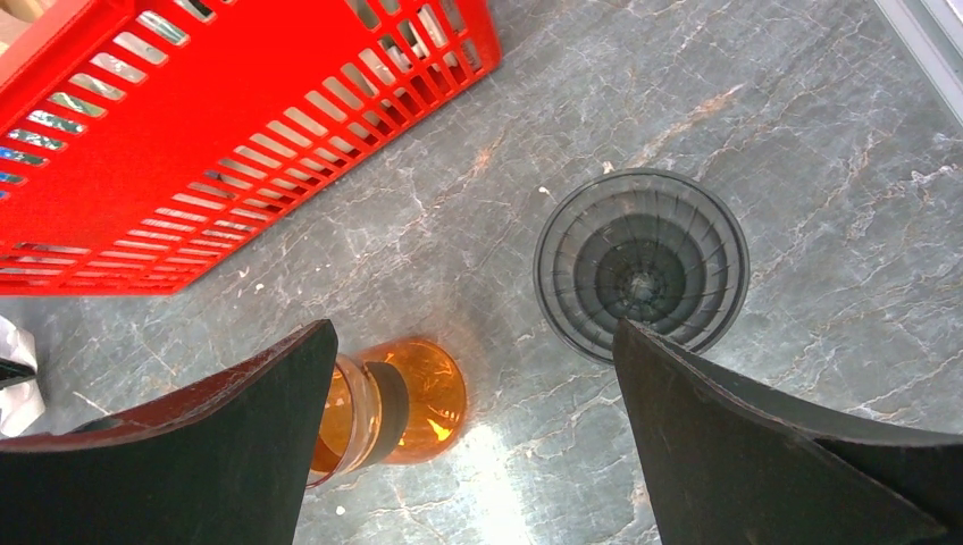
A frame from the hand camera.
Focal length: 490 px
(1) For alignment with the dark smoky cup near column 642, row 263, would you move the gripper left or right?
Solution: Right.
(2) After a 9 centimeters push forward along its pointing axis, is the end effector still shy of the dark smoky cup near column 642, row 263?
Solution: Yes.
